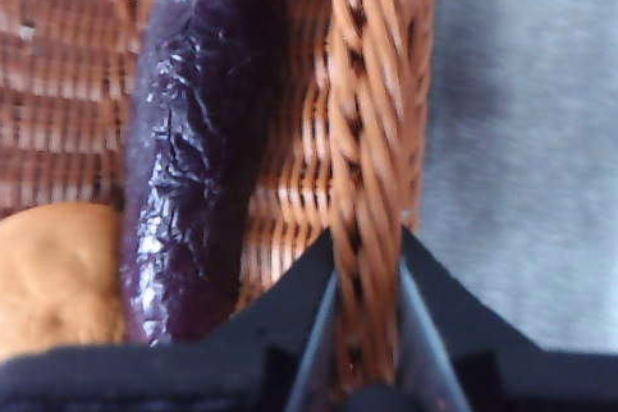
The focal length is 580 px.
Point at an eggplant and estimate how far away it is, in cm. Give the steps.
Position in the image: (214, 39)
Endpoints: (128, 136), (260, 158)
Size in pixels = sqrt((260 - 128)^2 + (158 - 136)^2) = 134 px
Actual size ≈ 3.9 cm
Distance = focal length * actual size / size in pixels = 580 * 3.9 / 134 = 16.9 cm
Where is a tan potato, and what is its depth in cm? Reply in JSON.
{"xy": [40, 278], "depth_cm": 18.2}
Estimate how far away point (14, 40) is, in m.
0.217
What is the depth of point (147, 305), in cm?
16.1
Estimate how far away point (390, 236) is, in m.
0.110
